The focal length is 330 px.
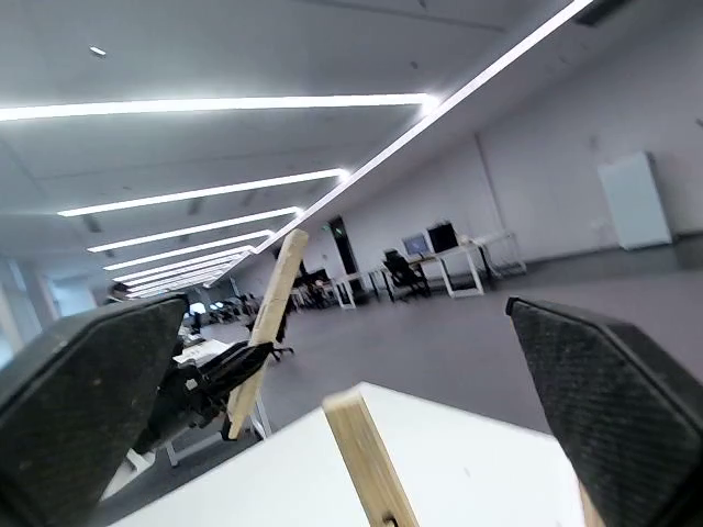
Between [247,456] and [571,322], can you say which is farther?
[247,456]

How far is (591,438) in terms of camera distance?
7.2 cm

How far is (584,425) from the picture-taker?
0.239ft

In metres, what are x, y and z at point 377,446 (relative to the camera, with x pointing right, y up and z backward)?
(0.011, -0.065, -0.132)

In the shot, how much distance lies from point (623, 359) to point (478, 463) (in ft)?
1.748

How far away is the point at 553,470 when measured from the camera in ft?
1.468

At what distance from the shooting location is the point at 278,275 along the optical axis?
25.9cm

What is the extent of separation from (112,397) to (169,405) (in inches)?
10.08

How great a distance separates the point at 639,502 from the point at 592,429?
0.046 feet

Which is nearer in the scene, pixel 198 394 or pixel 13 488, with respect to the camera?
pixel 13 488

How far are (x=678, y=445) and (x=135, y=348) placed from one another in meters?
0.108

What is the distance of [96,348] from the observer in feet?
0.224

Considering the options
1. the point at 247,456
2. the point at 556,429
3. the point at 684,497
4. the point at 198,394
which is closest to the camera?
the point at 684,497

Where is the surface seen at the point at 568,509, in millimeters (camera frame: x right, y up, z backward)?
(252, -262, -381)

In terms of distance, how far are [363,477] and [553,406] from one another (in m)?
0.082

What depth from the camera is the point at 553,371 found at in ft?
0.270

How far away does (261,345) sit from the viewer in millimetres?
313

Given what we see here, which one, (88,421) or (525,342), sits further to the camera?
(525,342)

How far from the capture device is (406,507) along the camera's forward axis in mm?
143

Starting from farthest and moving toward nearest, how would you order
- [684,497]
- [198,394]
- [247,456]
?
[247,456], [198,394], [684,497]

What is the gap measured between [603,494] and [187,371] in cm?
32.1

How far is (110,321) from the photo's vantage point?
0.234ft

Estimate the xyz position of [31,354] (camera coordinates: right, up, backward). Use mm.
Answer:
(-60, -14, -63)
